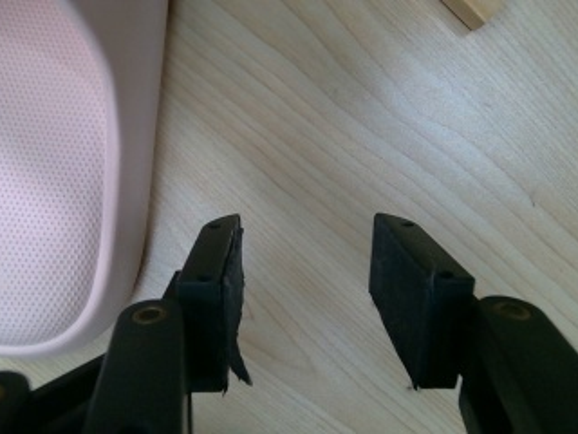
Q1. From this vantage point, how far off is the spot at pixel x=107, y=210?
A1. The depth is 14.8 centimetres.

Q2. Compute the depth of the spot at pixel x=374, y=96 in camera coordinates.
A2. That's 17.7 centimetres.

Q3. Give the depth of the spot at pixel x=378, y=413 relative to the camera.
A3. The spot at pixel x=378, y=413 sits about 19.4 centimetres away.

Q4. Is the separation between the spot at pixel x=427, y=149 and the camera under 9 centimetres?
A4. no

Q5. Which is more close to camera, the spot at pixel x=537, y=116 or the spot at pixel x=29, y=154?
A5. That's the spot at pixel x=29, y=154.

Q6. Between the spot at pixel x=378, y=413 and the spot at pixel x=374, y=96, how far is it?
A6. 15.2 centimetres or so.

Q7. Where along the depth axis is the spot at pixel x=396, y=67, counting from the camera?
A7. Roughly 17.6 centimetres.

